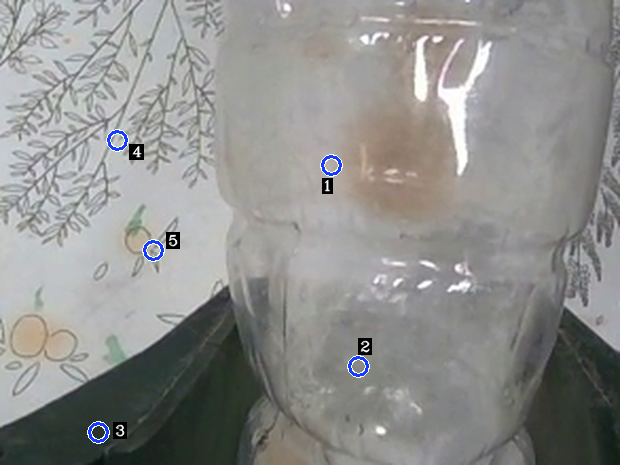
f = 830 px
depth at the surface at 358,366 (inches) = 4
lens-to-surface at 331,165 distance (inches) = 4
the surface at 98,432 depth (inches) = 3
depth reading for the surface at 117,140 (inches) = 11
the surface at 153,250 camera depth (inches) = 11
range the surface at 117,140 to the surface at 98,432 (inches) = 8
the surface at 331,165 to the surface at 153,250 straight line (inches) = 7
